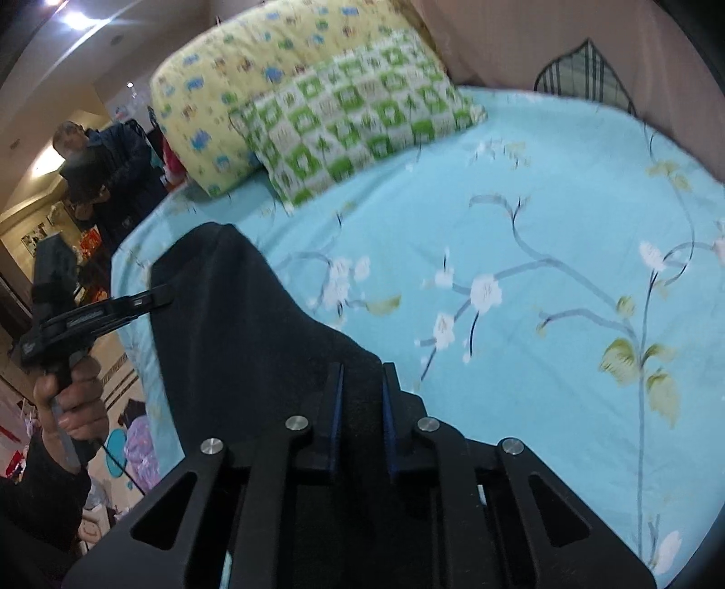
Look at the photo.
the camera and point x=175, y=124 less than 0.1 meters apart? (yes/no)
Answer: No
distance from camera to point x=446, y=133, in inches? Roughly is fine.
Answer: 14 inches
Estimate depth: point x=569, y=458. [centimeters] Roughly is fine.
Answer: 10 centimeters
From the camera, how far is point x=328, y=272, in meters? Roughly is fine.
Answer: 0.26 meters
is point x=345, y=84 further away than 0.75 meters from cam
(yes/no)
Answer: No
